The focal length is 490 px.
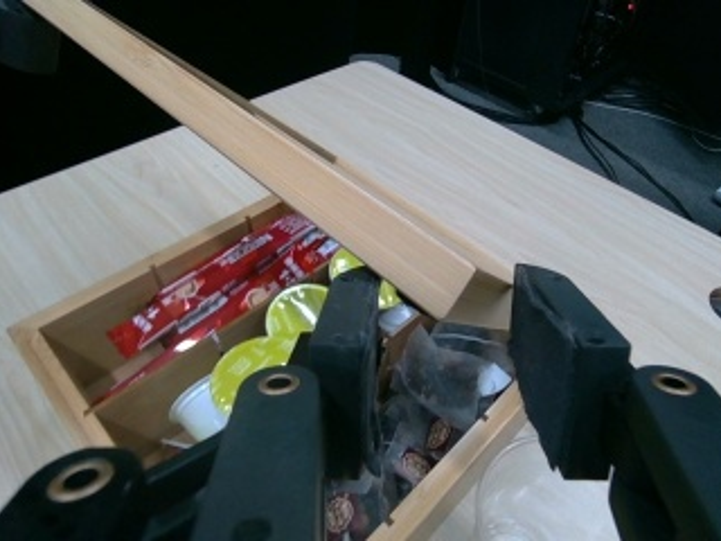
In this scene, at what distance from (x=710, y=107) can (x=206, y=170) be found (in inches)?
66.93

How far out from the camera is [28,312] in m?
0.385

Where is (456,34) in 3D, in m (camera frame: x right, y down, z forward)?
(0.359, -0.878, 1.795)

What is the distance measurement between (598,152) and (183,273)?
1698mm

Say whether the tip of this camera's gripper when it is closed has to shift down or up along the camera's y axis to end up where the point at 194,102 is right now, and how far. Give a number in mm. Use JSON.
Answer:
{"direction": "up", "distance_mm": 52}

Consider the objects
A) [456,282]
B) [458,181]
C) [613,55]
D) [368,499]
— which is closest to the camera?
[456,282]

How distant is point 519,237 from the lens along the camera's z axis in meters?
0.446

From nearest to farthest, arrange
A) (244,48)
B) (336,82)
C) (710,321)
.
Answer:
(710,321) → (336,82) → (244,48)

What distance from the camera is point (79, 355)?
311 mm

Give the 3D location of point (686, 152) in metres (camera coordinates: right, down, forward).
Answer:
(1.191, -0.434, 1.686)

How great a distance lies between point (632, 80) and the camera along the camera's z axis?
79.98 inches

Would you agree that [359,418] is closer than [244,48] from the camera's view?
Yes

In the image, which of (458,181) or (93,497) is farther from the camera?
(458,181)

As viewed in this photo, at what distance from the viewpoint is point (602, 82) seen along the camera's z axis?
1.809 meters

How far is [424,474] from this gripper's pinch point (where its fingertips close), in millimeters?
177

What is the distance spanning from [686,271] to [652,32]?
1699 millimetres

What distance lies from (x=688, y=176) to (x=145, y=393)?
1.844 meters

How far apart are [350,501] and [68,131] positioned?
33.40 inches

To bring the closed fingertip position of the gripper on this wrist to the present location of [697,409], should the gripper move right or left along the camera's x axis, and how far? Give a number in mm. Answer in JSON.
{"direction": "right", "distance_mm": 25}

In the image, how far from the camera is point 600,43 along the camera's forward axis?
1.751 meters

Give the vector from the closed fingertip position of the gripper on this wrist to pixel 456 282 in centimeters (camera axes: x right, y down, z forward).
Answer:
(-0.1, -0.4, -2.5)

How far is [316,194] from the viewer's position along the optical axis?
0.343ft

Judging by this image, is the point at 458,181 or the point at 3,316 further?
the point at 458,181

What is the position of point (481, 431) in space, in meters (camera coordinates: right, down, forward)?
(0.060, 0.081, 0.240)

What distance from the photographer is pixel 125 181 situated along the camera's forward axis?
49.3cm

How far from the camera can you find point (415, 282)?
0.090m

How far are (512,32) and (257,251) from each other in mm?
1647
